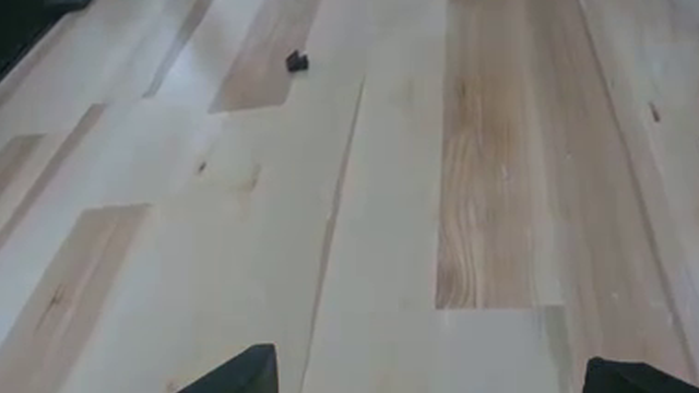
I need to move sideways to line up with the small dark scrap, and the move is 0.05 m to the left.
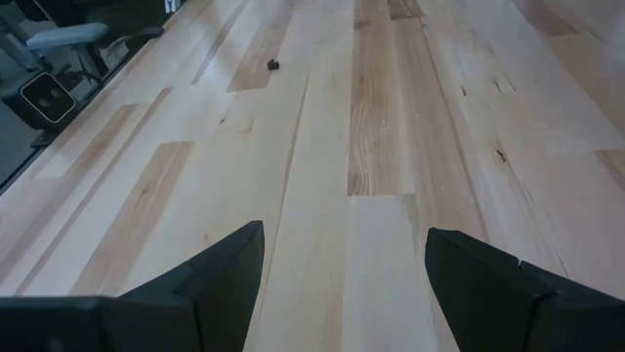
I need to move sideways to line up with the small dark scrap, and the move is 0.06 m to the left.
